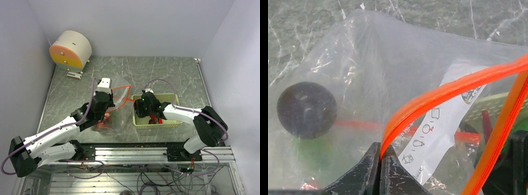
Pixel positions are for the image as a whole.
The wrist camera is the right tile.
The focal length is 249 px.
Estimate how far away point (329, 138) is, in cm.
34.7
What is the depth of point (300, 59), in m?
0.41
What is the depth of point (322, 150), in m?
0.34
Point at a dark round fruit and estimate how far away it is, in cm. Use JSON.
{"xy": [307, 109], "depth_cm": 35.2}
